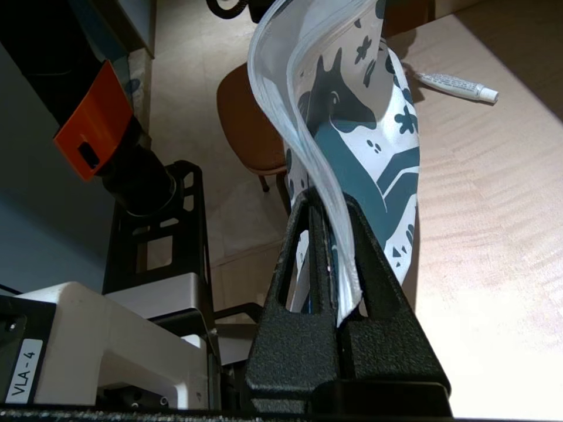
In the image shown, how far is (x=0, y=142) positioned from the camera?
97.2cm

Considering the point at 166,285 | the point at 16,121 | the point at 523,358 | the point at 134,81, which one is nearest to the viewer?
the point at 523,358

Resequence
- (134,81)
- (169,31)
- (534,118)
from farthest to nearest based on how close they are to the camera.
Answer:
1. (169,31)
2. (134,81)
3. (534,118)

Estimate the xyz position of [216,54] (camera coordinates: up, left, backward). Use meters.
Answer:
(0.901, 0.377, -2.173)

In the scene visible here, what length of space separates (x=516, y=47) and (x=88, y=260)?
3.854 feet

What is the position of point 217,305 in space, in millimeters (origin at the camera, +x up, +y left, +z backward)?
(-302, 208, -1219)

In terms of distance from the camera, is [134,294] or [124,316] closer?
[124,316]

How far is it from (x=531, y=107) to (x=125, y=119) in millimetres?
457

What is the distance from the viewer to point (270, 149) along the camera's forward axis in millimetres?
803

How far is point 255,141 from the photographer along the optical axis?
2.747 ft

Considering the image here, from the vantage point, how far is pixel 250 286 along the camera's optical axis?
1214 mm

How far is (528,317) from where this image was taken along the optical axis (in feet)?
0.717

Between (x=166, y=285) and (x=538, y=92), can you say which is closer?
(x=538, y=92)

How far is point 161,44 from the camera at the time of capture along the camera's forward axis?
8.336 feet

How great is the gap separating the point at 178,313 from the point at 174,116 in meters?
1.638

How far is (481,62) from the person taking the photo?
349 millimetres

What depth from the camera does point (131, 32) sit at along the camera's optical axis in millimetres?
2245

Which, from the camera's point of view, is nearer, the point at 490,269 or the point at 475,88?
the point at 490,269

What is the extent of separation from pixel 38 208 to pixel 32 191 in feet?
0.158

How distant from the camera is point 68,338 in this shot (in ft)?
0.862

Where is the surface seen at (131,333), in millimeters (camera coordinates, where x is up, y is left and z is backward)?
(-109, 134, -338)

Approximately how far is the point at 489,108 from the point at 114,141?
427 millimetres

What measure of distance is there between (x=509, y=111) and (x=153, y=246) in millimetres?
503
